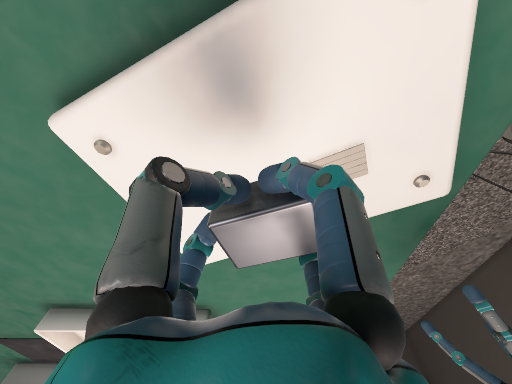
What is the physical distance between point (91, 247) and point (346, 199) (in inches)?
17.56

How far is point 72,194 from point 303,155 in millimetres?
321

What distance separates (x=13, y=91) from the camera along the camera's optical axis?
0.215 m

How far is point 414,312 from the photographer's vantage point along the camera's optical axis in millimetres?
2154

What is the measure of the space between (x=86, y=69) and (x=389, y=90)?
11.24 inches

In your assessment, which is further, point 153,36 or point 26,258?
point 26,258

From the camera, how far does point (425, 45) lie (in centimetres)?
16.5

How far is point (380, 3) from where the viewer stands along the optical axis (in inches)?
5.91

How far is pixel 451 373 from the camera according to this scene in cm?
188.0

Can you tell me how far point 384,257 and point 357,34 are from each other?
1.204 feet

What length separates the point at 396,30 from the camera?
0.159 metres

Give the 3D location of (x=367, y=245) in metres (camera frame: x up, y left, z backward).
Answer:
(-0.013, -0.027, -0.051)

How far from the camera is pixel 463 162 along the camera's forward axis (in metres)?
0.268

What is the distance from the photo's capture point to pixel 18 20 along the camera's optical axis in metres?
0.182

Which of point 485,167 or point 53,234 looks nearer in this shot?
point 53,234

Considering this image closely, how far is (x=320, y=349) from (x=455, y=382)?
3.019 meters

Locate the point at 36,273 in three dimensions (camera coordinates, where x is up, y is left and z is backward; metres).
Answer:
(-0.160, 0.432, -0.411)

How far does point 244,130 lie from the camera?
0.674ft

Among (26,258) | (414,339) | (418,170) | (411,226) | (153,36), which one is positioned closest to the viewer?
(153,36)

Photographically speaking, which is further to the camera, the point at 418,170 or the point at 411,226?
the point at 411,226

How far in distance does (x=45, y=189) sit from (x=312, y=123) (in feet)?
1.190

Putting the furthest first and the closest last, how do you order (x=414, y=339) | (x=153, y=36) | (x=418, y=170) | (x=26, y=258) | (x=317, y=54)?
(x=414, y=339) → (x=26, y=258) → (x=418, y=170) → (x=153, y=36) → (x=317, y=54)

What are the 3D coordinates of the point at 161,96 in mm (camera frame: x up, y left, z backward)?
(85, 84, -186)
